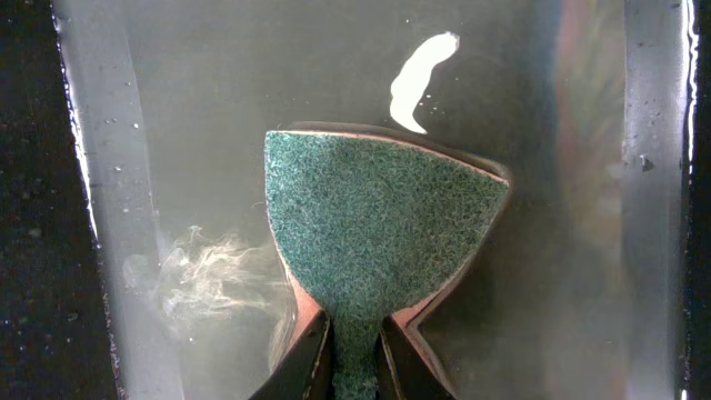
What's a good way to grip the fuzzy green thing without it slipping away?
Pinch it firmly around the middle.
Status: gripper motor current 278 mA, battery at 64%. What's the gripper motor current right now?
The gripper motor current is 278 mA.
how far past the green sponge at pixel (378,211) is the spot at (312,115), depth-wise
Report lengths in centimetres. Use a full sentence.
The distance from the camera to the spot at (312,115) exceeds that to the green sponge at pixel (378,211) by 2.0 centimetres.
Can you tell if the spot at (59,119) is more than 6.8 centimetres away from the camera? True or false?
true
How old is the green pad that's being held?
I can't tell its age from the photo.
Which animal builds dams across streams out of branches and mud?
The beaver
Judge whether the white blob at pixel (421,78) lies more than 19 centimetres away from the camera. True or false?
false
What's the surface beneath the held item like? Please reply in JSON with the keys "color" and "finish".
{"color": "grey", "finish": "shiny"}
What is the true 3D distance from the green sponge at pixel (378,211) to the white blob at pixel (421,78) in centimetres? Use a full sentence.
distance from the green sponge at pixel (378,211) to the white blob at pixel (421,78) is roughly 4.1 centimetres
